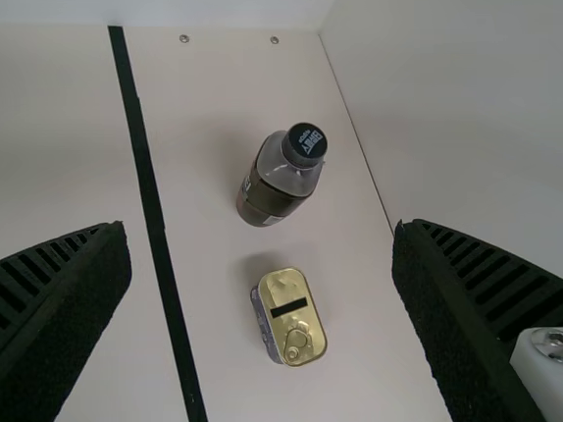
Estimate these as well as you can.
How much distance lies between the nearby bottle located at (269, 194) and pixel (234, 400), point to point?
0.221 meters
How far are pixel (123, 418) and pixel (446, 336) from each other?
0.388 meters
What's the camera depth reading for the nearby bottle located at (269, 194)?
0.391 meters
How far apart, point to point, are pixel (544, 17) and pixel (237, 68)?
0.378 meters
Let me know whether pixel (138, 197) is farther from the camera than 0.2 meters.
yes
